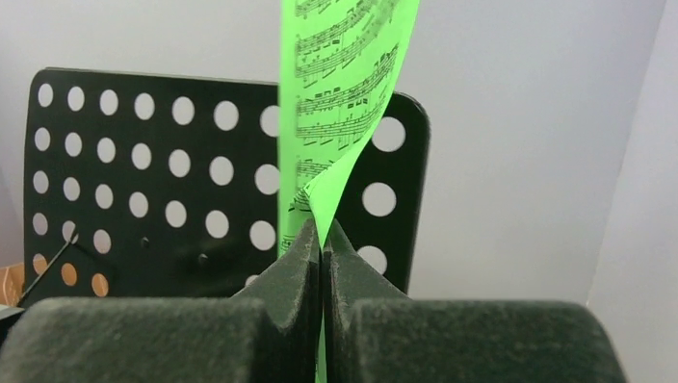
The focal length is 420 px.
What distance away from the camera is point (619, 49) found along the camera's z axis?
1.752 feet

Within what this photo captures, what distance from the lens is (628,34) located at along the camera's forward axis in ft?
1.722

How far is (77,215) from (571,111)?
0.609 m

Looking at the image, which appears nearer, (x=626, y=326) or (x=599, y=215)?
(x=626, y=326)

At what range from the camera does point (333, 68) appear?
142mm

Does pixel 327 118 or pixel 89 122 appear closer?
pixel 327 118

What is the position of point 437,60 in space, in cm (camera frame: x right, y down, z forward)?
(13.7, -18.3, 58.3)

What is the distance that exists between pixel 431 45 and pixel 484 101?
0.357 ft

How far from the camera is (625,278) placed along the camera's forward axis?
1.913 feet

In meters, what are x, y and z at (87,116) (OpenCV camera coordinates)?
(-0.227, -0.067, 0.366)

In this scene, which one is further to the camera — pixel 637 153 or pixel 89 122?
pixel 637 153

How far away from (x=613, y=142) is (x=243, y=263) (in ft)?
1.762

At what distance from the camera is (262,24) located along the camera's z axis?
1.986 ft

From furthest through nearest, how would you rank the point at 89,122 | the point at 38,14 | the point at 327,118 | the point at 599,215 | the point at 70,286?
1. the point at 38,14
2. the point at 599,215
3. the point at 70,286
4. the point at 89,122
5. the point at 327,118

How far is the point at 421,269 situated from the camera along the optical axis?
0.746m

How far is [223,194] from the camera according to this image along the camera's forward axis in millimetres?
320

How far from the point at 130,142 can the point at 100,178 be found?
0.166 ft

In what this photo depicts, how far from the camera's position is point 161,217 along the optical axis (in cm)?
34.7

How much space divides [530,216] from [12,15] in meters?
0.945

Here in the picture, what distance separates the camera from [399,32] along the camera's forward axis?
0.460 ft

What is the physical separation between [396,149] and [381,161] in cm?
1.2

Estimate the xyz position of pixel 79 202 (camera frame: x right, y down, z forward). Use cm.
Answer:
(-24.3, 1.0, 38.1)

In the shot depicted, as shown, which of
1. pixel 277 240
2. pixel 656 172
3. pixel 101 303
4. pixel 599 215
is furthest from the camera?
pixel 599 215
